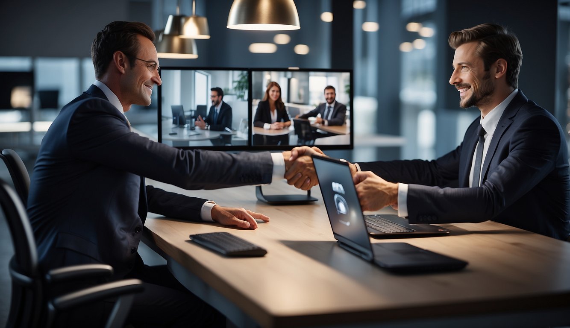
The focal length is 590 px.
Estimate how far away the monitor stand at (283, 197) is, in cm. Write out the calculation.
Opposite edges: (255, 194), (317, 200)
Physical span: about 28.2 cm
Apparent span = sqrt((317 - 255)^2 + (200 - 194)^2) = 62 px
Distance from the camera = focal length * physical span / apparent span = 590 * 28.2 / 62 = 268.4 cm
